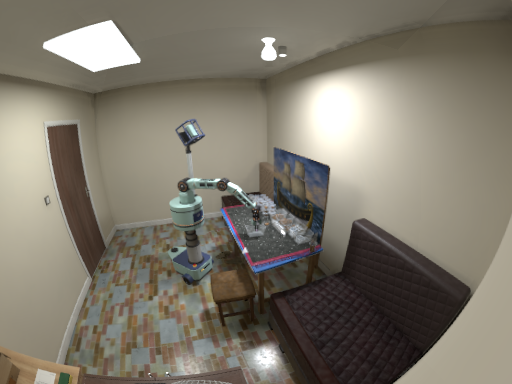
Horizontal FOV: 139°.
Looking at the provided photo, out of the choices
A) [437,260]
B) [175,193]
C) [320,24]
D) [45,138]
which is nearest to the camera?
[437,260]

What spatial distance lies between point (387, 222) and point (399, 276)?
0.460m

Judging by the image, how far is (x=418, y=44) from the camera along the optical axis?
84.3 centimetres

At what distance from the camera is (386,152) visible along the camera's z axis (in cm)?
137.5

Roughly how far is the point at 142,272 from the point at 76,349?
4.506 feet

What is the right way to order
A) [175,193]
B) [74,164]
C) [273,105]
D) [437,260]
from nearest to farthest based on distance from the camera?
1. [437,260]
2. [74,164]
3. [273,105]
4. [175,193]

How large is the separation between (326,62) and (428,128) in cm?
130.6

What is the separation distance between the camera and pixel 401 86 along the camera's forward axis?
1100 mm

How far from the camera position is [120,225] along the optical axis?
3.341 metres

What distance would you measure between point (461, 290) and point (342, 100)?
1805 mm

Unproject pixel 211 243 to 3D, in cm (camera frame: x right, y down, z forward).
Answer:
(-67.2, 77.7, 306.5)

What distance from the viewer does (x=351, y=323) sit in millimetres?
1233

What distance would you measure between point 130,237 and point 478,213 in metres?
4.236

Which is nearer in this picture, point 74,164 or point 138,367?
point 138,367

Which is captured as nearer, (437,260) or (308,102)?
(437,260)

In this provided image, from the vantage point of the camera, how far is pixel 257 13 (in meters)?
1.014

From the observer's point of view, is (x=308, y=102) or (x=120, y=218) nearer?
(x=308, y=102)

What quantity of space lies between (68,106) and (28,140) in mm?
977

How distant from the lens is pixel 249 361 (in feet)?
4.391

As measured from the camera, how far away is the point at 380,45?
3.753 ft

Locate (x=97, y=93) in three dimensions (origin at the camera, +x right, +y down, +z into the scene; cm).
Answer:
(-262.4, -163.0, 252.0)

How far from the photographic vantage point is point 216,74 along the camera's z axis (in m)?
2.852

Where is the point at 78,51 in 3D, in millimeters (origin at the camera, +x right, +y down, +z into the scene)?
(-1310, -1037, 903)
